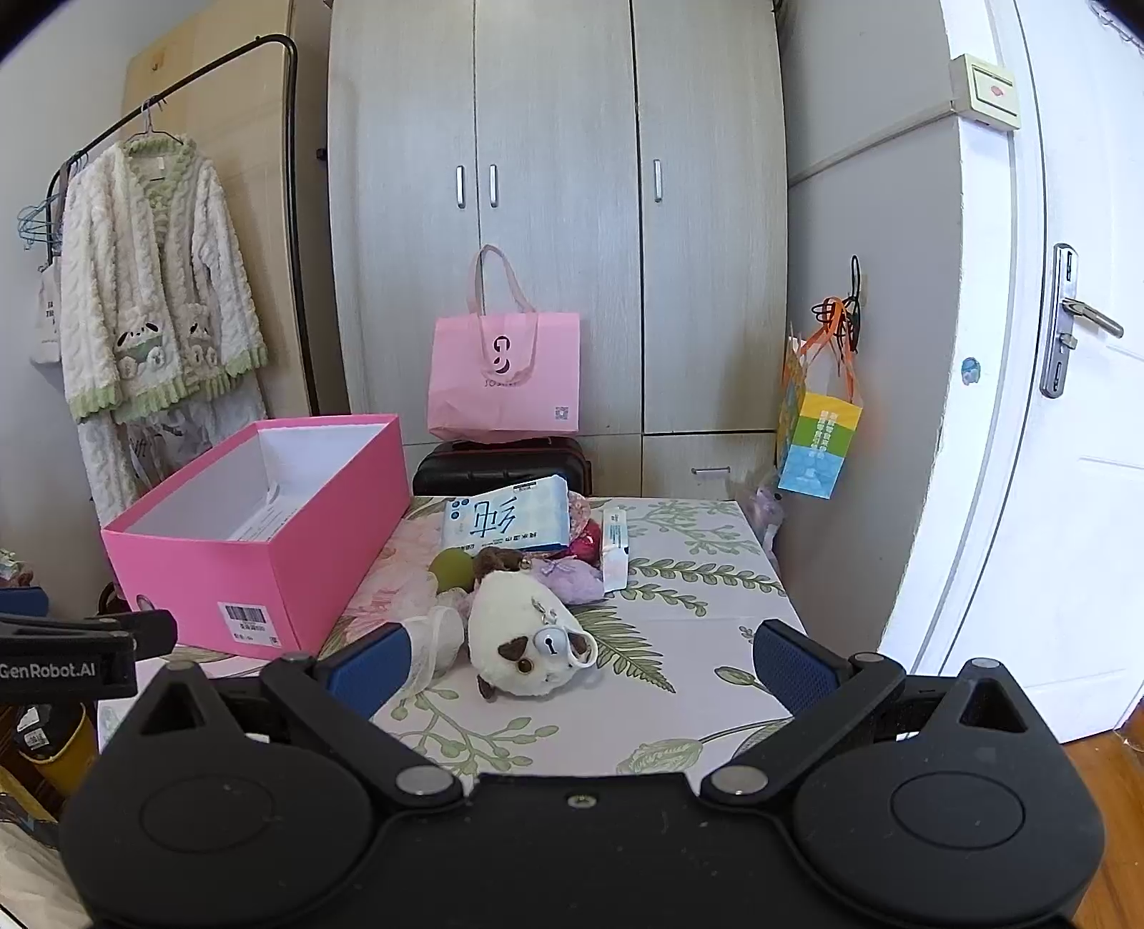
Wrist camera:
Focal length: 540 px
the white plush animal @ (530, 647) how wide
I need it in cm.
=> approximately 7.3cm
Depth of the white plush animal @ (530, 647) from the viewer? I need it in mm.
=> approximately 318mm
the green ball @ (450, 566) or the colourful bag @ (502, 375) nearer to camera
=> the green ball
